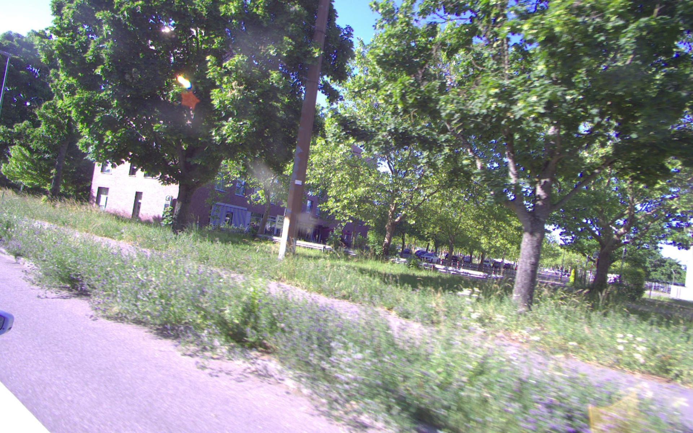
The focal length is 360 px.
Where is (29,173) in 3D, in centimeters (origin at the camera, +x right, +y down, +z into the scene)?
(-3790, -605, 4235)

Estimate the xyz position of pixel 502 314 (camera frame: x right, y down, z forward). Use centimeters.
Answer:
(321, 177, 739)

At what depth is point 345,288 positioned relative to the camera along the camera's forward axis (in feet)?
27.2

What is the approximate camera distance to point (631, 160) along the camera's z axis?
747 centimetres

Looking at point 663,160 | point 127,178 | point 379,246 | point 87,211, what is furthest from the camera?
point 127,178

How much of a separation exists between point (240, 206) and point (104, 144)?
34643mm

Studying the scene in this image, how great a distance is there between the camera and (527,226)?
7.40 meters

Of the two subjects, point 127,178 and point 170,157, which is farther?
point 127,178

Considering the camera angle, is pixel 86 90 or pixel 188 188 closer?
pixel 86 90

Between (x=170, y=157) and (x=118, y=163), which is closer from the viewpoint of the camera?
(x=118, y=163)

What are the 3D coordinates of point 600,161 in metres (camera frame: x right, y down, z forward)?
(5.30, -1.31, 7.47)

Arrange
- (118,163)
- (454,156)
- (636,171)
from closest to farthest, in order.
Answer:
(636,171), (454,156), (118,163)

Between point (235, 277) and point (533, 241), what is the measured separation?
6.82 metres

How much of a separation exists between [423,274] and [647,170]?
12990mm

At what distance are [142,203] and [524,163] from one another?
134 feet

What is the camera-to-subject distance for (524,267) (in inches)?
292

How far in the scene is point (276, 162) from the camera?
1418 cm

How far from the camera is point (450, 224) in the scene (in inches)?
1270

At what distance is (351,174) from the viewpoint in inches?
933

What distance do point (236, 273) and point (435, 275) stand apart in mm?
12714

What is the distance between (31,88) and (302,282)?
28.9 metres

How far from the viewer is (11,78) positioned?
929 inches

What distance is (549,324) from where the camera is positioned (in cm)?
699
